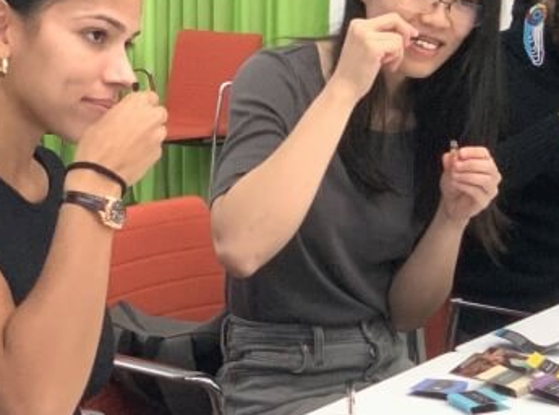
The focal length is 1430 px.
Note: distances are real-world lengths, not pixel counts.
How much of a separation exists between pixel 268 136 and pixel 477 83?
374 mm

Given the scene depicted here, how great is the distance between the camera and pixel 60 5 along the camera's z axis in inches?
65.3

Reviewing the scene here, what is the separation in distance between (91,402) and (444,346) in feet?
2.77

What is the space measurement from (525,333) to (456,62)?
45 centimetres

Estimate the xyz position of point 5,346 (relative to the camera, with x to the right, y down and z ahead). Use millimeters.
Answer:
(-290, 147, 1527)

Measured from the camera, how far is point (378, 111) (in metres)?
2.33

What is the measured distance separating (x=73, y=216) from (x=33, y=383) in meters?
0.19

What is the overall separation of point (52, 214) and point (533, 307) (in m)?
1.37

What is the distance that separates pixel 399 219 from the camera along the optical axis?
2321 millimetres

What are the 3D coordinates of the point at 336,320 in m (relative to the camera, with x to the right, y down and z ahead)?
(0.09, 0.18, 2.25)

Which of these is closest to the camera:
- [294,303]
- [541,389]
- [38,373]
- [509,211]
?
[38,373]

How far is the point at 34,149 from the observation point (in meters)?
1.81

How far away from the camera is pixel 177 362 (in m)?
2.30

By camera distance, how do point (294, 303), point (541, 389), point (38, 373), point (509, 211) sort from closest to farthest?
point (38, 373) → point (541, 389) → point (294, 303) → point (509, 211)

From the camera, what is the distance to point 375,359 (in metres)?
2.28

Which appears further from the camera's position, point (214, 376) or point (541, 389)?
point (214, 376)

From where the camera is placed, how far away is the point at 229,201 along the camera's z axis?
2.04 metres

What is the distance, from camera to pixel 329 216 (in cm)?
225

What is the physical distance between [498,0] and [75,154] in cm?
88

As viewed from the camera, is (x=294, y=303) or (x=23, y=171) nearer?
(x=23, y=171)

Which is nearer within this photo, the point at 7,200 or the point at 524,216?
the point at 7,200

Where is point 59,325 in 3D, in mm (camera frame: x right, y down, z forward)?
(-233, 125, 1526)

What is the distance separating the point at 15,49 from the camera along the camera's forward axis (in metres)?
1.66
